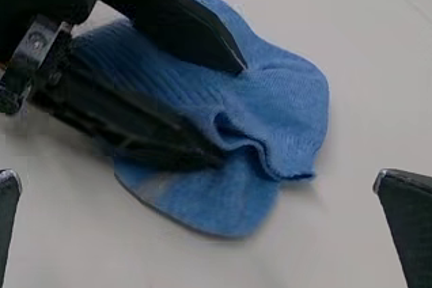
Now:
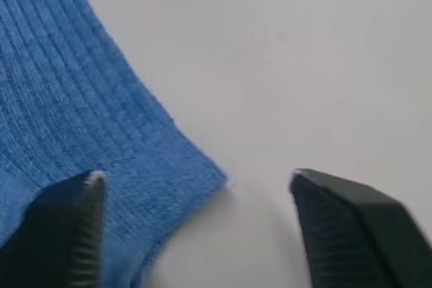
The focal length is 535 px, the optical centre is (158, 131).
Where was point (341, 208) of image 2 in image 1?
on the gripper
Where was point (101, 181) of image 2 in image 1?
on the gripper
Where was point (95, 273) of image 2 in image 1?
on the gripper
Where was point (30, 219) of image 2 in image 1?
on the gripper
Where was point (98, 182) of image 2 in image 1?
on the gripper
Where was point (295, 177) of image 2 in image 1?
on the gripper
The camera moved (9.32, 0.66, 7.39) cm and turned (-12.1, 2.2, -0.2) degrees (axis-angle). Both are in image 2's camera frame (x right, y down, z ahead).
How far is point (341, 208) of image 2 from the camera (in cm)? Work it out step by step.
In image 1: it moves with the camera, so can't triangulate
Estimated depth ≈ 7.7 cm
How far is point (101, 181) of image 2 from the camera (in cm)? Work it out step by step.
In image 1: it moves with the camera, so can't triangulate
Estimated depth ≈ 9.7 cm
